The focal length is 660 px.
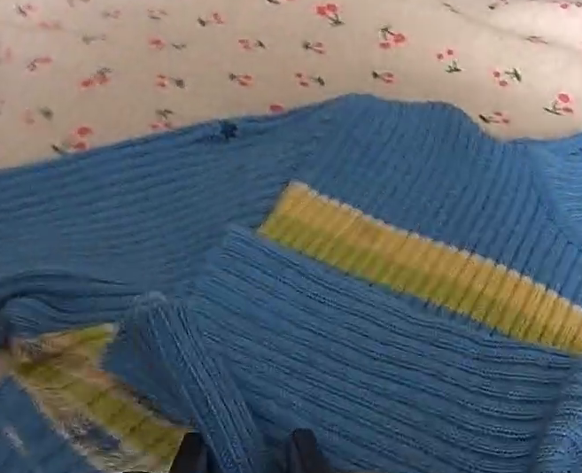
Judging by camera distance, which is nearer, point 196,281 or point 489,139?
point 196,281

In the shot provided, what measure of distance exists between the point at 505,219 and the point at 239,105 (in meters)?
0.13

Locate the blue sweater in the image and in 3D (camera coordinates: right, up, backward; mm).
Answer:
(423, 314), at (40, -23, -197)

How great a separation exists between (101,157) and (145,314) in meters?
0.12

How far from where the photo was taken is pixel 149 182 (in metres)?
0.24

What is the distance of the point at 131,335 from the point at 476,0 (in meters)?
0.29

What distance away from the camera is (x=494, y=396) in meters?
0.17

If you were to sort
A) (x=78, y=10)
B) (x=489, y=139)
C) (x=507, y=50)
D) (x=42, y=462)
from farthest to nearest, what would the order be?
(x=78, y=10), (x=507, y=50), (x=489, y=139), (x=42, y=462)

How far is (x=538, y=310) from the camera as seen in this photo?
0.646 ft

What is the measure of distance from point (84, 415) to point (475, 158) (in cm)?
16.2

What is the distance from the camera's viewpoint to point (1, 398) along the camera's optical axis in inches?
6.82

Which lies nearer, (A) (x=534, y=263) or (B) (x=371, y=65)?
(A) (x=534, y=263)

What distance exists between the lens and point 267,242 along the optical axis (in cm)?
21.8

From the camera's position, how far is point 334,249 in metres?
0.22

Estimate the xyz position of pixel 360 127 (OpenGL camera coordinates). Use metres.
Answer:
(0.027, 0.041, -0.247)

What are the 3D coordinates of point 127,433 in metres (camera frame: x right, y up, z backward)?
(-0.045, -0.054, -0.173)

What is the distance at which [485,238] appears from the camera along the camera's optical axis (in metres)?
0.22

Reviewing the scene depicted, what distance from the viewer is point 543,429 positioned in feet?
0.54
